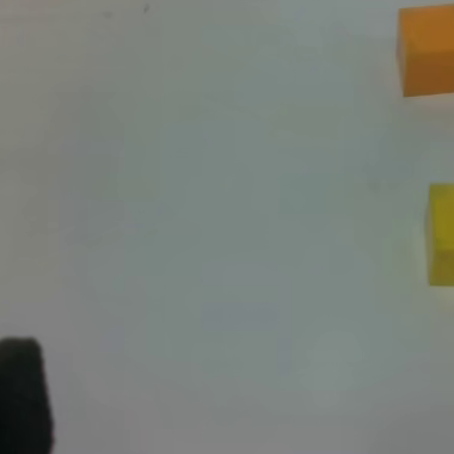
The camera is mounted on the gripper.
> What's the spacing between the jaw tips and the orange block at pixel (435, 49)? In cm, please. Roughly is fine.
33
